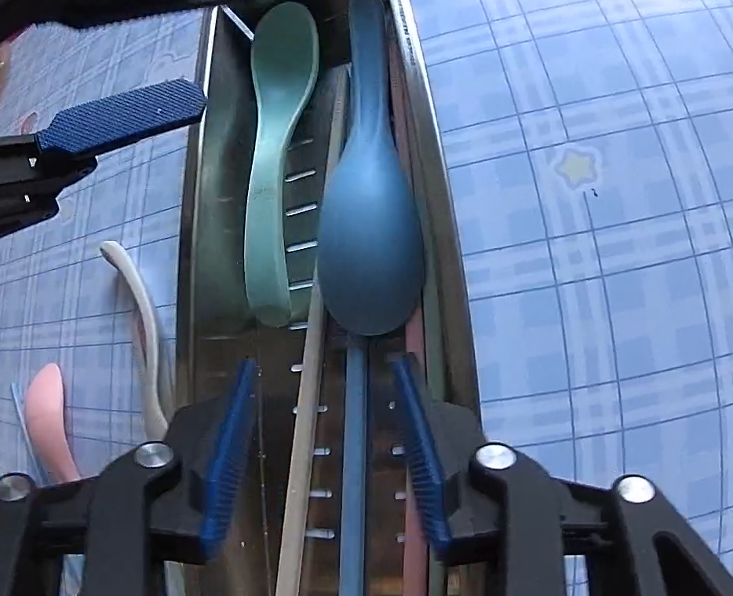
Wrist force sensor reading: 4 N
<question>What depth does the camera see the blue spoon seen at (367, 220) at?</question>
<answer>Around 0.155 m</answer>
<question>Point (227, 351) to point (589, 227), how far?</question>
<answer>Around 0.134 m</answer>
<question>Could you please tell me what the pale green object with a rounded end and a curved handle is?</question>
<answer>A spoon</answer>
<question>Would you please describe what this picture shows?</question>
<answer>Dark gripper parts with blue pads are seen around a metal tray of colourful spoons and sticks on a blue plaid cloth, with more utensils lying to the left.</answer>
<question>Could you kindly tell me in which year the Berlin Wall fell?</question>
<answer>The Berlin Wall fell in 1989.</answer>
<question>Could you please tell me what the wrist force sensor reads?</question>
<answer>4 N</answer>
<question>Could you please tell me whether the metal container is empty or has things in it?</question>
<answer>The metal container has things in it.</answer>
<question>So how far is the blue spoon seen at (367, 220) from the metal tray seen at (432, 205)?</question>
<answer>Around 0.031 m</answer>
